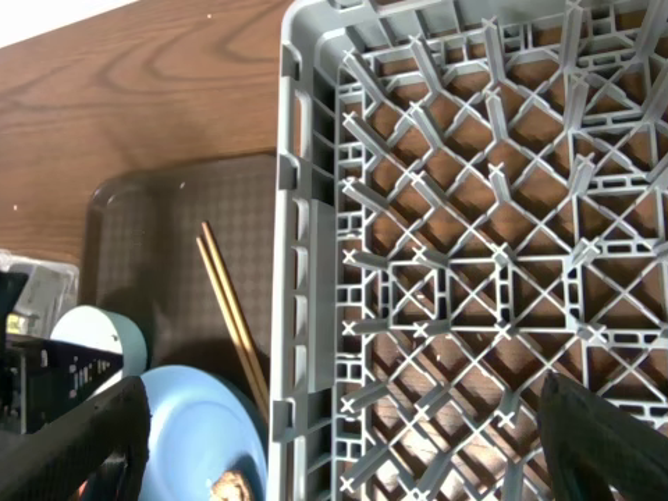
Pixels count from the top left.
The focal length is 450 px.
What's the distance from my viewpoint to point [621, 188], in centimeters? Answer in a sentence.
Its depth is about 32.7 cm.
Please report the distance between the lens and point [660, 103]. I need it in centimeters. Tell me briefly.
About 30.9 cm from the camera.
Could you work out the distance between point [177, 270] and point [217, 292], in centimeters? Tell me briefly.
6.5 cm
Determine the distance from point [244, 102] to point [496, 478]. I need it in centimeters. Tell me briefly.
approx 44.3 cm
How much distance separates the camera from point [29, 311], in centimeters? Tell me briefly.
Close to 51.8 cm.
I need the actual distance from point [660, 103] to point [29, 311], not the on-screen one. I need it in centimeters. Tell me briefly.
Around 63.5 cm, point to point.
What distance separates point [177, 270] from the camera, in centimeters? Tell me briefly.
Approximately 51.4 cm.
